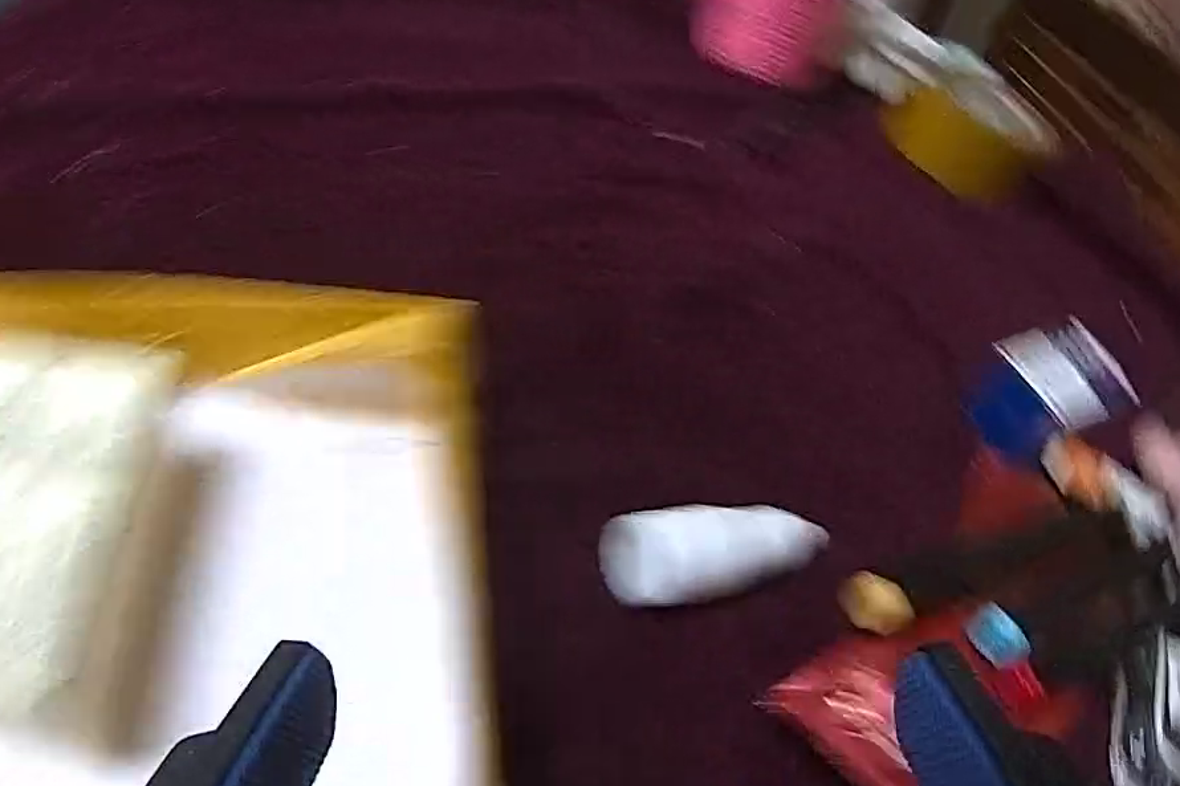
Can you tell me whether the maroon cloth or the pale packet is closer to the camera? The pale packet.
Quick check: how far is the pale packet @ (9, 517) from the maroon cloth @ (357, 158) (centimetres)? About 25.2 cm.
Quick check: width of the small white bottle (centimetres)? About 2.7 cm.
Depth reading at the small white bottle (centimetres)? About 22.8 cm.
